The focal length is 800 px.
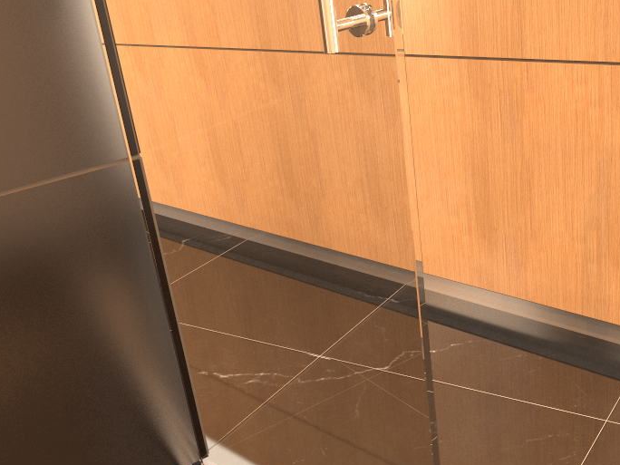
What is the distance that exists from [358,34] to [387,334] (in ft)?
1.77

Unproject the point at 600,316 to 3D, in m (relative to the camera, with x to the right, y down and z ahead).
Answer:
(0.95, 0.27, 2.56)

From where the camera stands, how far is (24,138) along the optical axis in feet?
5.92

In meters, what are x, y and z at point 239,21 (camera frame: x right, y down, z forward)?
(-0.12, -0.38, 1.47)

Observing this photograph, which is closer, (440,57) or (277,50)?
(277,50)

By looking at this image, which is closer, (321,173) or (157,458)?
(321,173)

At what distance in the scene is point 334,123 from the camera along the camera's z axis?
1376 mm

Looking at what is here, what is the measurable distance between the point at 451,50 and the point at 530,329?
3.27 feet

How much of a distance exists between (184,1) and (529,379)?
159 cm

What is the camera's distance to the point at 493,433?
2.26 meters

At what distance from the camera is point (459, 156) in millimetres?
2768

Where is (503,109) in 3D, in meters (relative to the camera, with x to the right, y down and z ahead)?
(0.62, -0.40, 2.57)

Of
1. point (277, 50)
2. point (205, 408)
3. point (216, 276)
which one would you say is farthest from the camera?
point (205, 408)

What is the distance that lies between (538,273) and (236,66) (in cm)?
154

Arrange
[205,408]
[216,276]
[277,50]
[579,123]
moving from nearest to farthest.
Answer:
[277,50] < [216,276] < [205,408] < [579,123]

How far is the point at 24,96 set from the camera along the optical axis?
5.85 feet

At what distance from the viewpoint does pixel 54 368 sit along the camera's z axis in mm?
1962

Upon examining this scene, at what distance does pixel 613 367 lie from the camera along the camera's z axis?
248 cm

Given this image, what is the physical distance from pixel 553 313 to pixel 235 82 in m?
1.67

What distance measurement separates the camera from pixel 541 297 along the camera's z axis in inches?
107

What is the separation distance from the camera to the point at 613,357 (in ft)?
8.32

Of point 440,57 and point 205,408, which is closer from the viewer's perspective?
point 205,408

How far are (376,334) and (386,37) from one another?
55cm
